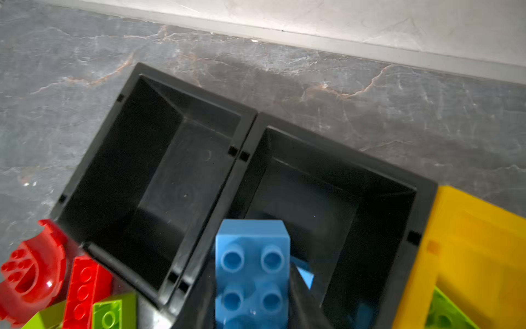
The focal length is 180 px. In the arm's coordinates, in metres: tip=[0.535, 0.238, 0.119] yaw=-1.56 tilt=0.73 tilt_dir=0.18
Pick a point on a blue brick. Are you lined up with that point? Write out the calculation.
Blue brick: at (252, 271)
Spot straight below the gripper: (250, 269)
Gap right in the picture ≈ 0.003 m
Gap up in the picture ≈ 0.004 m
Picture right, in the arm's axes = (cos(yaw), sin(yaw)) = (cos(-1.56), sin(-1.56)) = (0.011, -1.000)
Picture up, in the arm's axes = (-sin(yaw), cos(yaw)) = (1.000, 0.011)
Move = gap right × picture right + gap up × picture up = 0.003 × (0.011, -1.000) + 0.004 × (1.000, 0.011) = (0.004, -0.003) m
Target = tip + move = (0.535, 0.238) + (0.004, -0.003) = (0.539, 0.235) m
Length of the move = √(0.004² + (-0.003)²) = 0.005 m
Lined up (within 0.02 m)? 0.005 < 0.02, so yes
